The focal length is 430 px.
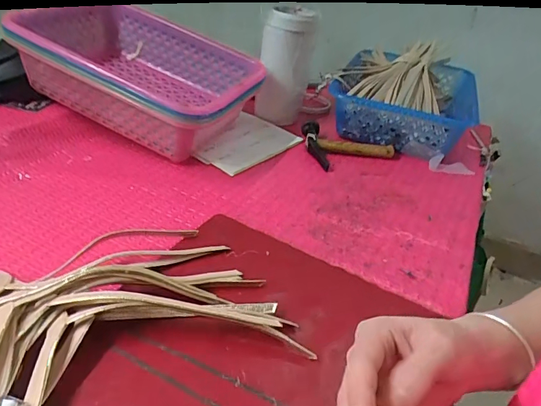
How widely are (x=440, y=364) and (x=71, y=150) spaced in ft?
2.085

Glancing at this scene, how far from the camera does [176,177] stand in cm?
64.0

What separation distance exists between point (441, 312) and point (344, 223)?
173 millimetres

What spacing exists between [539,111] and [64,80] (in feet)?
4.416

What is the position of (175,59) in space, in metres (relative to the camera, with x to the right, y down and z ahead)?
(-0.178, -0.270, 0.801)

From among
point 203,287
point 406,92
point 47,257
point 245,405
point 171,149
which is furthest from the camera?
point 406,92

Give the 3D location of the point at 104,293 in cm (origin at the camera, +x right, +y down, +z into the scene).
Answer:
(-14.4, 7.9, 37.0)

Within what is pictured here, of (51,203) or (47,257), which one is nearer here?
(47,257)

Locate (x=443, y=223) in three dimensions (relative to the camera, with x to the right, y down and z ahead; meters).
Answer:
(0.245, 0.029, 0.603)

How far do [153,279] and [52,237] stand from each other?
0.181 meters

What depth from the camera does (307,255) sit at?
50.8cm

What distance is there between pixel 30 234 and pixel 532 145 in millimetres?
1456

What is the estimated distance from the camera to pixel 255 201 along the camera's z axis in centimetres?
60.5

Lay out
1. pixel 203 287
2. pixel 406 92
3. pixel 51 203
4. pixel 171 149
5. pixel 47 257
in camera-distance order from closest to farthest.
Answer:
pixel 203 287, pixel 47 257, pixel 51 203, pixel 171 149, pixel 406 92

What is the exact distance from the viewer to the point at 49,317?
0.364 metres

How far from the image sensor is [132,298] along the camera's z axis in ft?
1.214

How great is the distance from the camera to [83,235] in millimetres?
519

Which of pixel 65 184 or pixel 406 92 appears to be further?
pixel 406 92

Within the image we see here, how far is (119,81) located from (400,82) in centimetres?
48.7

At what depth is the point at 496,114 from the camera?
1.317 metres

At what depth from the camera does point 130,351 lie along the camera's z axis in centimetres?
36.7

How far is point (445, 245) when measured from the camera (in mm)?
566

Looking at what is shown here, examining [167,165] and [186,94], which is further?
[186,94]
